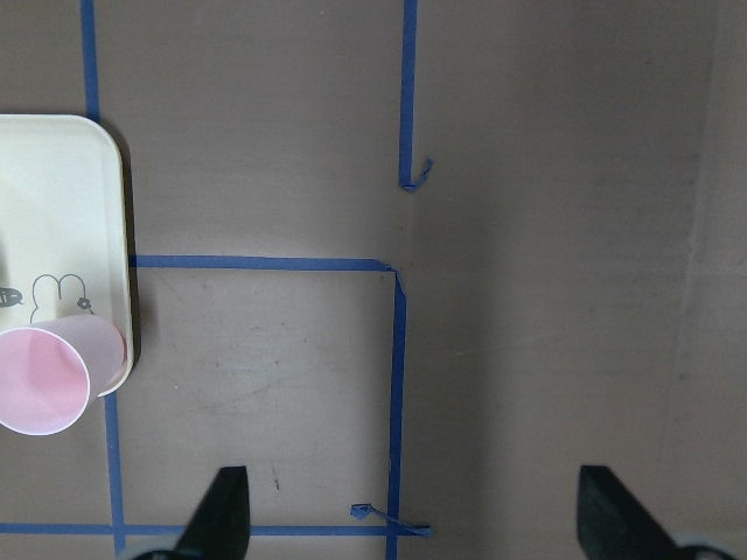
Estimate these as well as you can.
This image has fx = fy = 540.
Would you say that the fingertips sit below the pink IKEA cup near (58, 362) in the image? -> yes
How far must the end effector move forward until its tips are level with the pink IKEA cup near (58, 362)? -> around 273 mm
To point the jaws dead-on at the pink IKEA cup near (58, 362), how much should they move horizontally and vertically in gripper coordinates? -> 272 mm to the left / 39 mm down
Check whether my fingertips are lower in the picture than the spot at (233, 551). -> no
